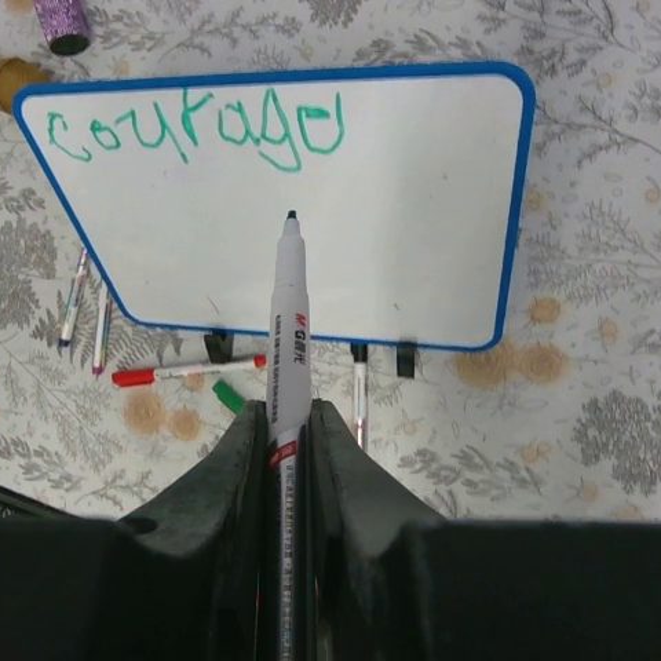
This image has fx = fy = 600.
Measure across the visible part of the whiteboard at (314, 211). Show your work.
Actual size ≈ 29.8 cm
Opposite edges: (71, 220), (520, 204)
Size in pixels = √((520 − 71)² + (220 − 204)²) = 449 px
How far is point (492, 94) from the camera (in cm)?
28.5
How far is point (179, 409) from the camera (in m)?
0.519
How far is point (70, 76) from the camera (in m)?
0.543
